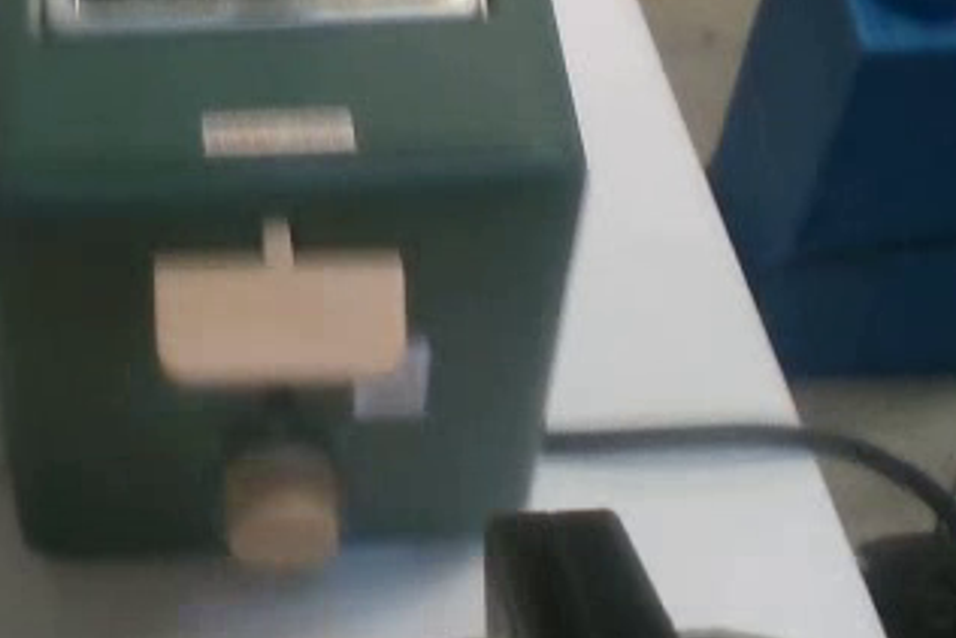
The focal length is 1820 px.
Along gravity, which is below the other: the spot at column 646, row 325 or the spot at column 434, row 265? the spot at column 646, row 325
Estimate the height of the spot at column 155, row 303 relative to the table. 12.0 centimetres
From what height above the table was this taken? 42.9 centimetres
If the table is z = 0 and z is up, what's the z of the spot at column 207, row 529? 1.8 centimetres
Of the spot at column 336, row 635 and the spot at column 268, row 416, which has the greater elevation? the spot at column 268, row 416
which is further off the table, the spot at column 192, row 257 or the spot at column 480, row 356 the spot at column 192, row 257
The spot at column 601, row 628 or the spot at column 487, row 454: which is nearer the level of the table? the spot at column 487, row 454
